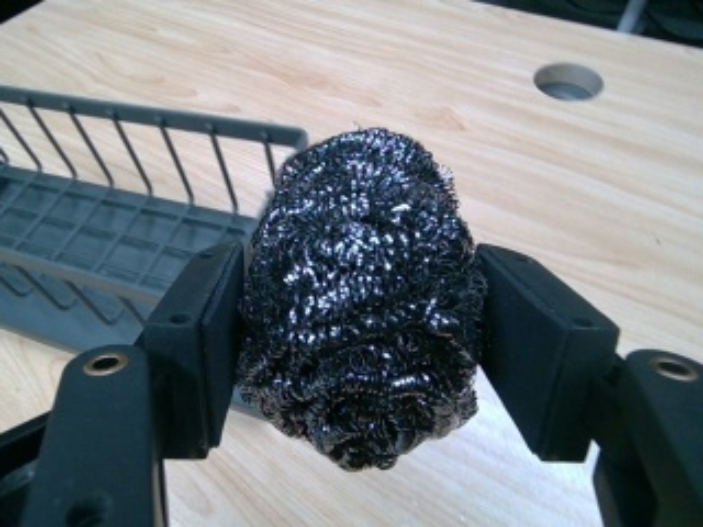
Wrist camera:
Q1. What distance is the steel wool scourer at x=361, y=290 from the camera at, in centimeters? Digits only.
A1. 7.5

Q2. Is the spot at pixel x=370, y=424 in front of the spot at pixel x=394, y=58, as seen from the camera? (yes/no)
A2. yes

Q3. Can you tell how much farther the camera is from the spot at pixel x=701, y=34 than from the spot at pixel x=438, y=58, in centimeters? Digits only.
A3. 123.6

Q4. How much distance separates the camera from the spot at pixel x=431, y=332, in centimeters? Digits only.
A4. 7.7

